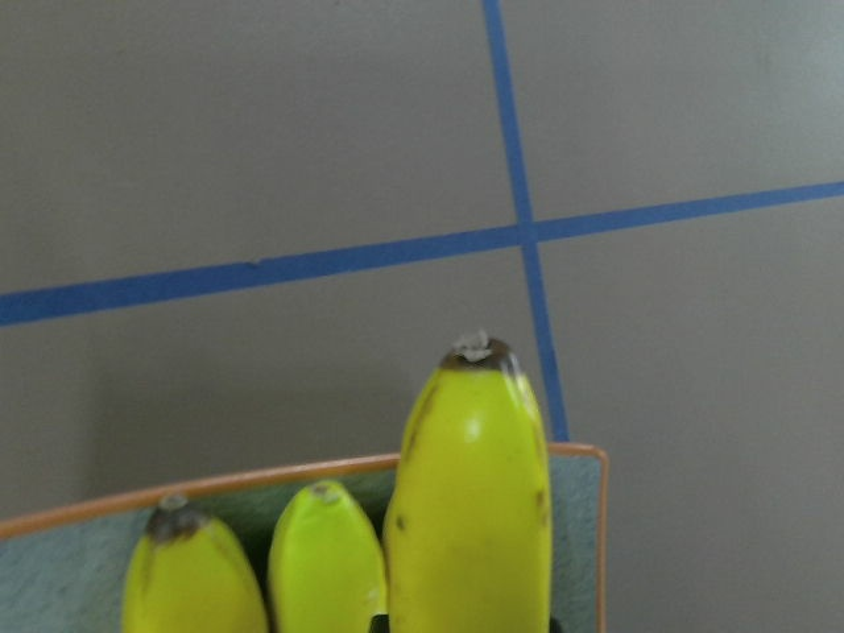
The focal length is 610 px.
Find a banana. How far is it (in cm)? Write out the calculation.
Position in the image: (191, 583)
Opposite edges: (129, 563), (248, 563)
Apparent size = 248 - 129 = 119 px
Physical size: about 2.8 cm
Depth = focal length * physical size / apparent size = 610 * 2.8 / 119 = 14.4 cm
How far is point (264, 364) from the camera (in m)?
0.235
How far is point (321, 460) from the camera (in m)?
0.246
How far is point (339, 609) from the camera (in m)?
0.166
